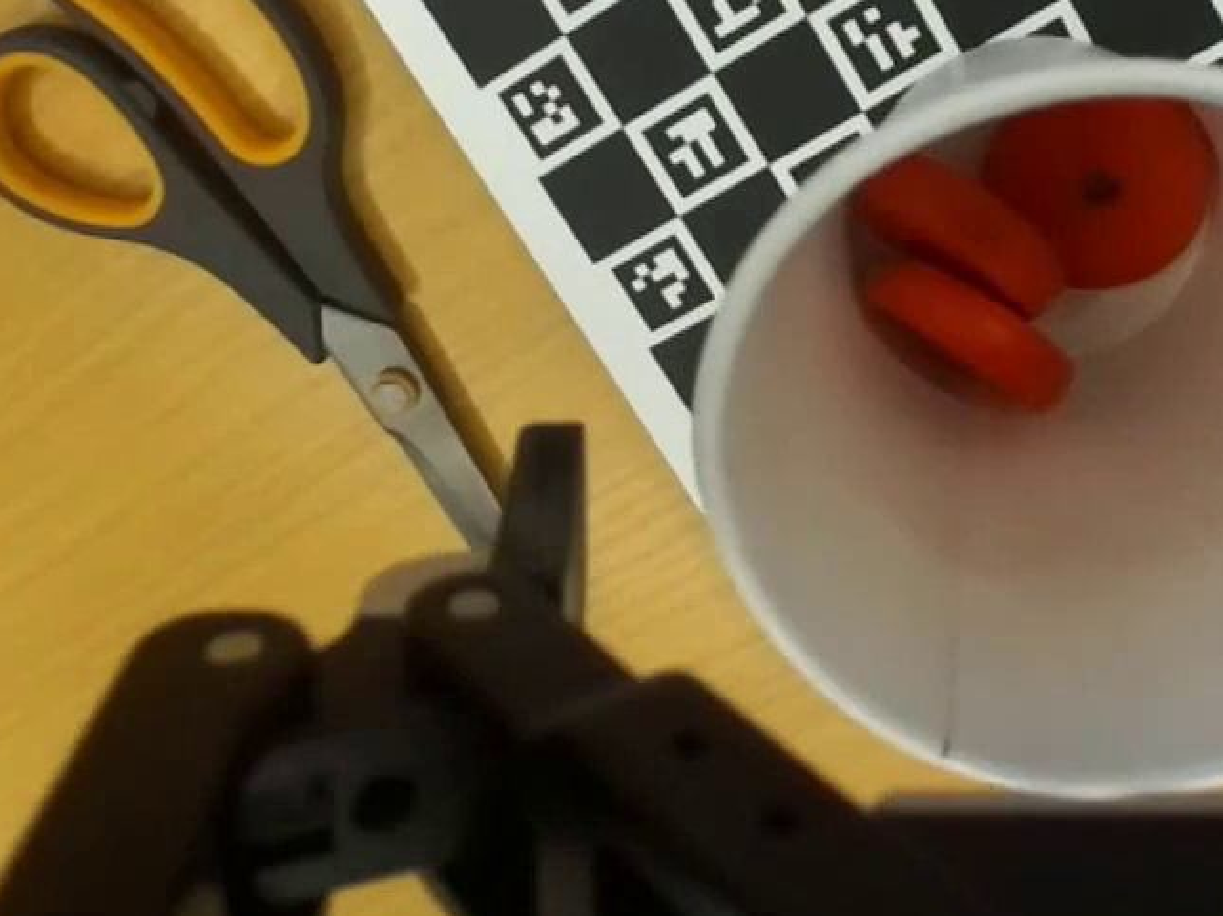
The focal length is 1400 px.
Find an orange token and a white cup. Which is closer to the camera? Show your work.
Orange token: at (1099, 165), depth ≈ 23.7 cm
White cup: at (972, 550), depth ≈ 20.8 cm
Compare the depths: 20.8 < 23.7
Closer to the camera: white cup
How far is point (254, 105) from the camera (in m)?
0.28
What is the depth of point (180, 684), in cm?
10.6
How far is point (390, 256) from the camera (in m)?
0.29
